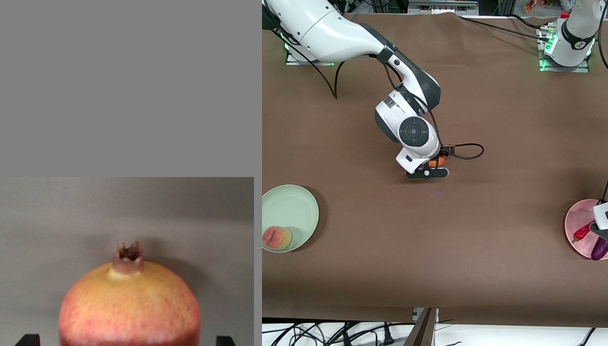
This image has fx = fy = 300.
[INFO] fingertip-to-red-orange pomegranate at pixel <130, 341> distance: 3.9 cm.
